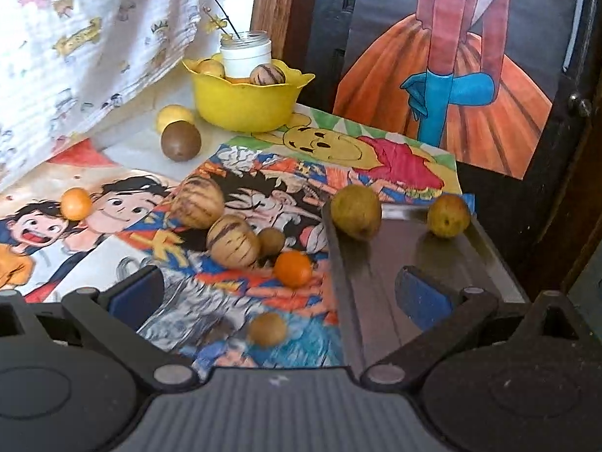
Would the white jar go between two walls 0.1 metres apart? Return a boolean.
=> True
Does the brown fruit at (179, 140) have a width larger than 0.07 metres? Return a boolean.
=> False
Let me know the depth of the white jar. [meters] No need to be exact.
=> 0.53
